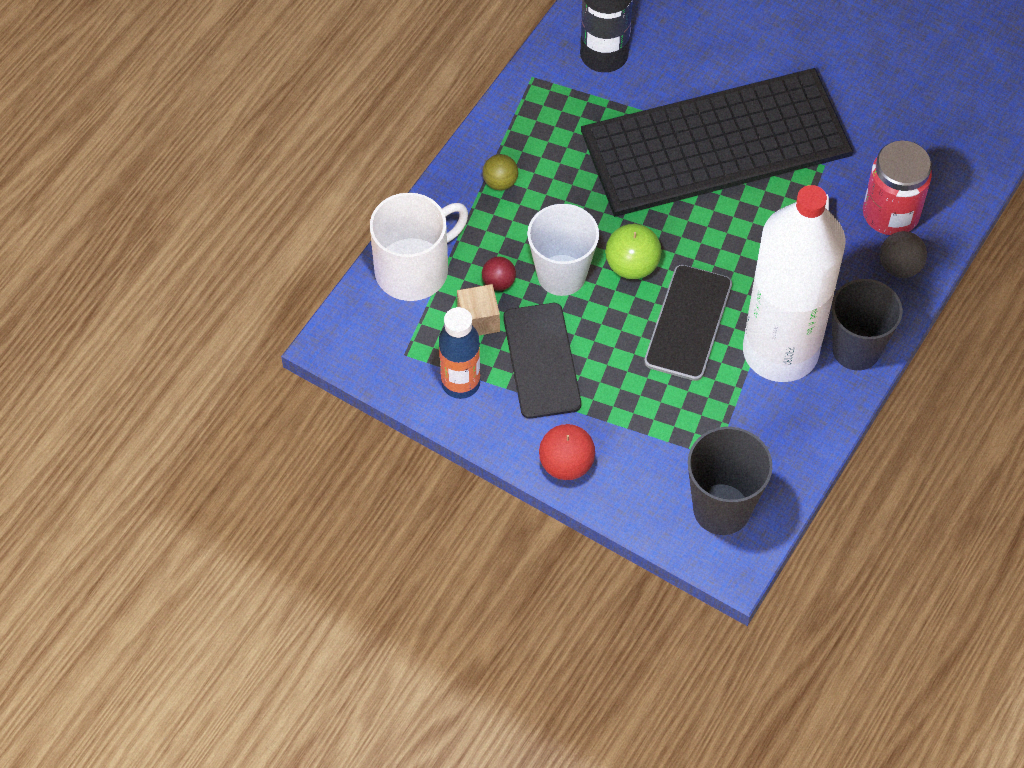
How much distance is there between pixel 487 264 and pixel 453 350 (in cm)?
17.3

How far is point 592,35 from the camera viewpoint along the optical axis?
272.6 centimetres

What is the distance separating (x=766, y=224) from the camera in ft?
7.85

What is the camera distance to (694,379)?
8.419 feet

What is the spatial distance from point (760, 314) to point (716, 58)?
0.46 metres

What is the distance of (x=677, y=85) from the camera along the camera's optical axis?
9.094 ft

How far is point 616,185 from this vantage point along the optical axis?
2.68m

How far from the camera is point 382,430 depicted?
3425mm

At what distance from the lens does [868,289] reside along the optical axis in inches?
99.95

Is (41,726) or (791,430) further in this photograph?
(41,726)

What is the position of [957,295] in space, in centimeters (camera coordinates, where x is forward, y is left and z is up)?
(354.0, -69.8, 13.9)

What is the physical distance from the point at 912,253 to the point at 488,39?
1360 millimetres

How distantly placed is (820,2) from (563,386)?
2.116ft

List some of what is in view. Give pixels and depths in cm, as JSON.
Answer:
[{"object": "ball", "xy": [499, 273], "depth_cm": 259.7}]

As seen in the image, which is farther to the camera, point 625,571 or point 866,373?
point 625,571

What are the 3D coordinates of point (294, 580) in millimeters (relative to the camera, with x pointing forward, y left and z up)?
(3305, 318, -287)

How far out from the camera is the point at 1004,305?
11.585 feet

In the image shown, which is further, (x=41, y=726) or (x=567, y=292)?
(x=41, y=726)
